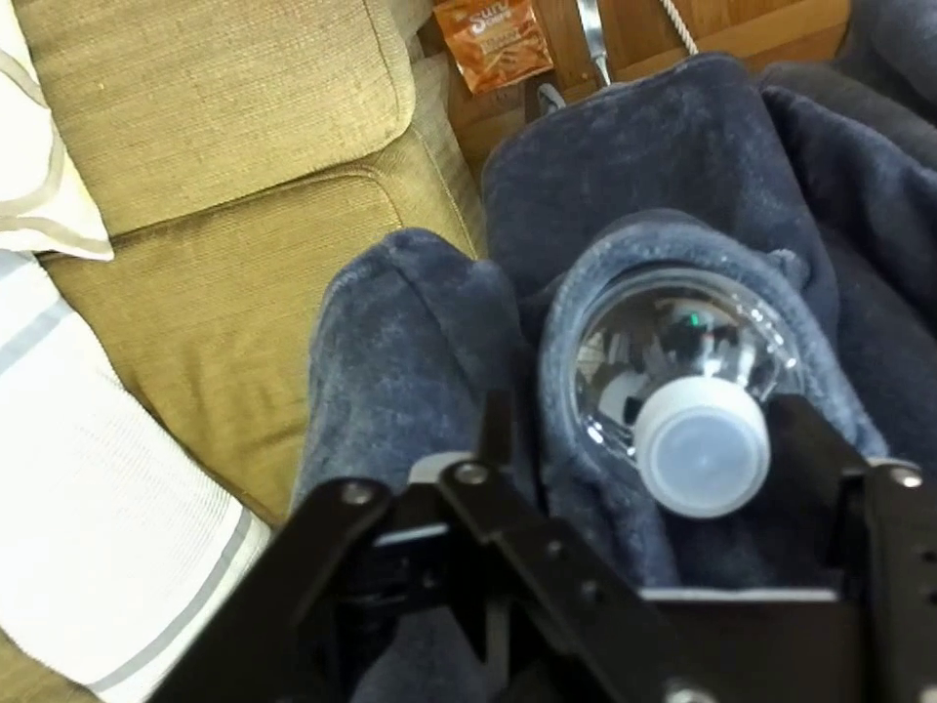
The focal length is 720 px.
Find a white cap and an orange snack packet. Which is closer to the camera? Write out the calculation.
White cap: at (703, 442), depth ≈ 15.0 cm
Orange snack packet: at (495, 37), depth ≈ 106.1 cm
Compare the depths: 15.0 < 106.1
Closer: white cap
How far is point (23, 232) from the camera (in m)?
0.70
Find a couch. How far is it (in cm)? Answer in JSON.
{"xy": [261, 143], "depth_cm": 70.6}
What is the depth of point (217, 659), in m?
0.08
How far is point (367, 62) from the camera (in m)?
0.68
